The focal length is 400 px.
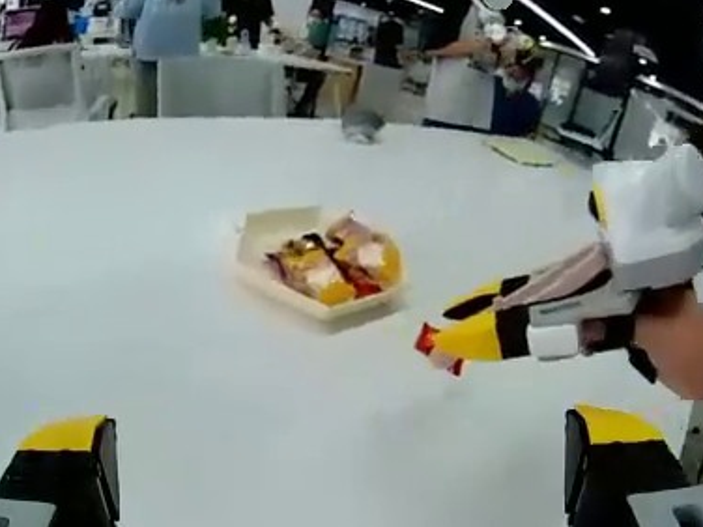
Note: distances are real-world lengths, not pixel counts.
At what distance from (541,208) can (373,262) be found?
65.8cm

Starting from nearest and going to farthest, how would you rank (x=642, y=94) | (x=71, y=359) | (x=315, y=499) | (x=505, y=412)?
(x=315, y=499)
(x=71, y=359)
(x=505, y=412)
(x=642, y=94)

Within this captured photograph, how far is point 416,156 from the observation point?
104.7cm

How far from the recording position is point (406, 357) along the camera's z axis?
388 millimetres

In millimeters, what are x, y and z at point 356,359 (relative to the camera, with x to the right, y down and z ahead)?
(5, 92, 370)

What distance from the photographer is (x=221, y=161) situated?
715mm

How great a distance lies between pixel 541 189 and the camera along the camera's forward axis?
1.09 m

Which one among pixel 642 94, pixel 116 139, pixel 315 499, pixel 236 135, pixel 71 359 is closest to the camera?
pixel 315 499

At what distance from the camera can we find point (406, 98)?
497.3 centimetres

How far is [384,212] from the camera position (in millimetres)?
673

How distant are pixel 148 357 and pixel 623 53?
2.37 meters

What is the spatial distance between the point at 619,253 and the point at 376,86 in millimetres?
5132

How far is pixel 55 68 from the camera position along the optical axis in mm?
1172

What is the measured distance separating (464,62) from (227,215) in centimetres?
137.0

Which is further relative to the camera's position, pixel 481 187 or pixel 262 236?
pixel 481 187

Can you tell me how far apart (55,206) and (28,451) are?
0.54 metres

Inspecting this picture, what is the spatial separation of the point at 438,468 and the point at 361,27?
622.0cm

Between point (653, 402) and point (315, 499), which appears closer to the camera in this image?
point (315, 499)

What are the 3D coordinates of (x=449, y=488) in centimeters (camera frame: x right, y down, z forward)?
(7.7, 17.6, 26.7)

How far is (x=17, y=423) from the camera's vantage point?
0.669 feet

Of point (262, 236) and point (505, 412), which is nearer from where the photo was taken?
point (505, 412)

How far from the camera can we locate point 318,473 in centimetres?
26.1

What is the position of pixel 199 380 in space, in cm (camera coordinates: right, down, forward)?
(-12.5, 9.9, 30.4)
